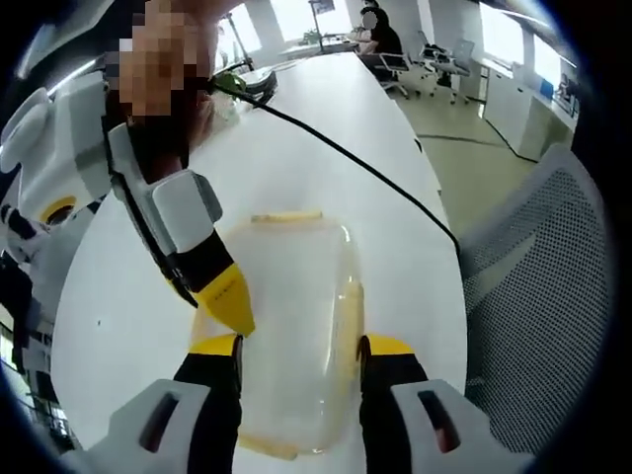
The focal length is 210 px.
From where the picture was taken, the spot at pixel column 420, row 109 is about 185.4 cm away.
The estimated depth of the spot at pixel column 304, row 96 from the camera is 53.2 cm.
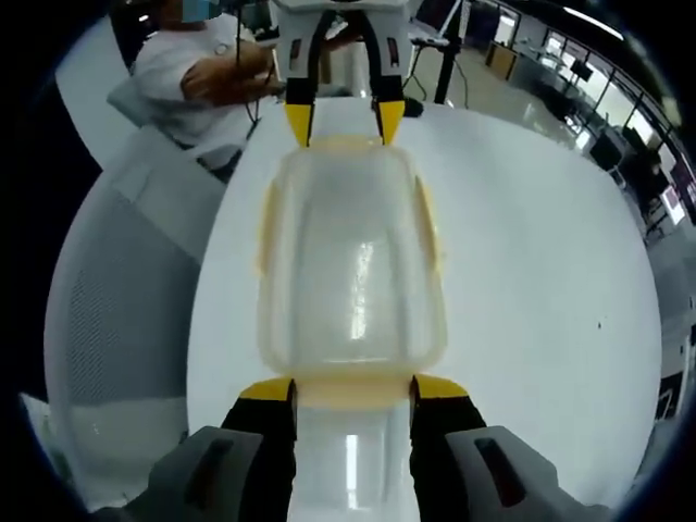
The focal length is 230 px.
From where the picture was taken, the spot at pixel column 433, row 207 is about 27.2 cm away.
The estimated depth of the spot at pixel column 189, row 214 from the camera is 25.2 cm.
